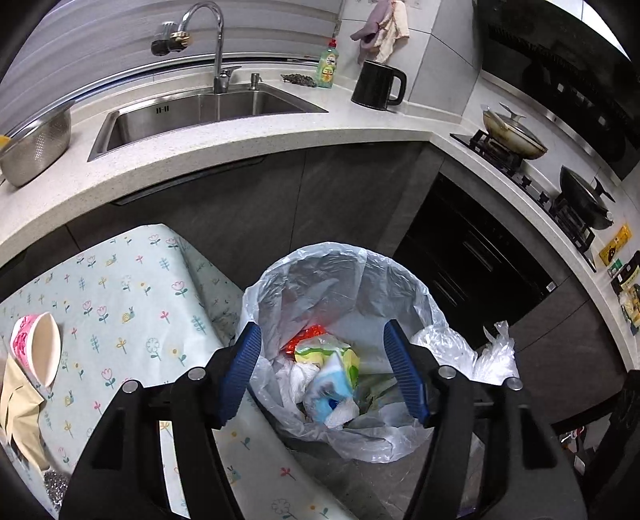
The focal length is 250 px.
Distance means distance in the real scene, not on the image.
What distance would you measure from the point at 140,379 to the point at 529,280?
3.245 feet

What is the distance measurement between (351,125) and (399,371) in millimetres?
554

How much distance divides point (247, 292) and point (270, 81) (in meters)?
0.904

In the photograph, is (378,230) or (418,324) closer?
(418,324)

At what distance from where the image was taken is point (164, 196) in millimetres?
351

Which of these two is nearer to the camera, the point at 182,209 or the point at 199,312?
the point at 199,312

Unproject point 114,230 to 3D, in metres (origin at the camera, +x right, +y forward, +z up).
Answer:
(-0.360, 0.314, 0.051)

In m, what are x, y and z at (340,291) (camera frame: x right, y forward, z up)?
(0.031, 0.385, -0.049)

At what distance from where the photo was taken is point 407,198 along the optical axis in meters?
0.922

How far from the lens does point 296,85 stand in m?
0.763

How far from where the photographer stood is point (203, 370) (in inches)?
2.88

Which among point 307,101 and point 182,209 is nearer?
point 182,209

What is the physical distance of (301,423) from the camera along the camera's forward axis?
0.597 feet

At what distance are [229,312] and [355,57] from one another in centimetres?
105.5

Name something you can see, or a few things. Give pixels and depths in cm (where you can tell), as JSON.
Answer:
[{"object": "pink paper cup", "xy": [38, 348]}, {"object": "tan paper bag", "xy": [20, 404]}, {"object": "flowered tablecloth", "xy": [132, 304], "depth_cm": 21.7}]

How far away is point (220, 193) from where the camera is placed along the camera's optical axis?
1.428 ft

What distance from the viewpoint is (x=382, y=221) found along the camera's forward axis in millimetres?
1001

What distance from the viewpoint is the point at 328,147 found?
520 millimetres
